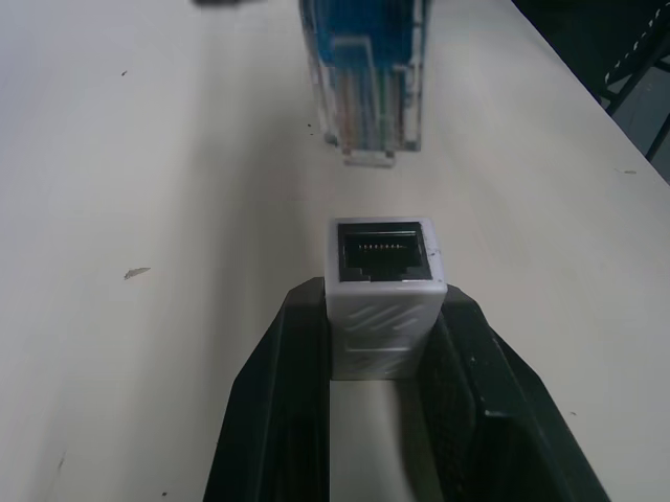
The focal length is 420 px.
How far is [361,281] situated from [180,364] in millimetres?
52

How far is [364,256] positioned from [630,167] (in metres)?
0.12

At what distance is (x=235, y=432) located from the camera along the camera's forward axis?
0.06 meters

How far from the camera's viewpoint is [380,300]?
71 millimetres

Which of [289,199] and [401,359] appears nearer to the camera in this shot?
[401,359]

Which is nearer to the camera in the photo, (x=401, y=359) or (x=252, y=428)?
(x=252, y=428)

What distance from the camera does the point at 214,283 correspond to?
0.360 feet

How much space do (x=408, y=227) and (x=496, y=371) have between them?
0.098ft

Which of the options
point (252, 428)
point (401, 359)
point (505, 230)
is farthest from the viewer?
point (505, 230)

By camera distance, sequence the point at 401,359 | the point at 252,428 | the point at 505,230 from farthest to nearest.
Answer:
the point at 505,230 > the point at 401,359 > the point at 252,428

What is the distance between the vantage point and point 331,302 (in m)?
0.07

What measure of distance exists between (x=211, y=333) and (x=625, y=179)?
0.14 meters

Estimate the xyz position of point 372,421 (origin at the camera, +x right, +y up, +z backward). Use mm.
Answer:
(8, -35, -85)

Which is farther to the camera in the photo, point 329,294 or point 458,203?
point 458,203

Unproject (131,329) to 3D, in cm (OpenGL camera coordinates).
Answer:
(-5.0, -1.9, -10.1)

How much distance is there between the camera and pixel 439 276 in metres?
0.07

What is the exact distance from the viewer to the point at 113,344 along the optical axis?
0.324ft

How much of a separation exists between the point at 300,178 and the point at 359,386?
2.76 inches

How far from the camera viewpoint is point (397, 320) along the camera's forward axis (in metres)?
0.07

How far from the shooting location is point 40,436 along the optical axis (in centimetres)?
8.7

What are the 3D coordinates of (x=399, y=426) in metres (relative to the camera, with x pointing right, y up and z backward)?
(0.013, -0.036, -0.085)

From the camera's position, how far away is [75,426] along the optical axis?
8.7 centimetres

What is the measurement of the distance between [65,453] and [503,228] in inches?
4.76
